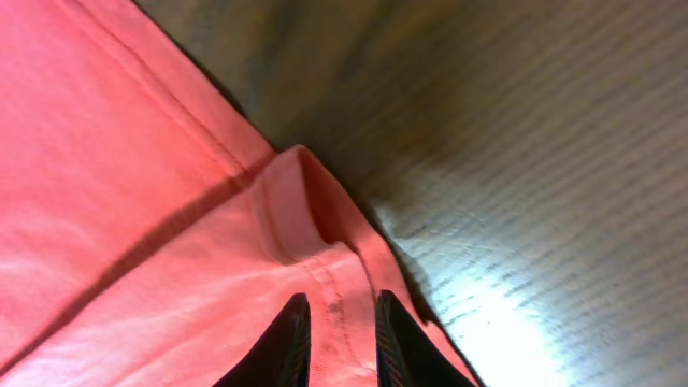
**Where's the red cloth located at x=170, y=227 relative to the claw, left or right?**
left

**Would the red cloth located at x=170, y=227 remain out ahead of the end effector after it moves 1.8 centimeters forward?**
yep

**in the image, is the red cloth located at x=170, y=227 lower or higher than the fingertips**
higher

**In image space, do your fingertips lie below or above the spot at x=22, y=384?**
above

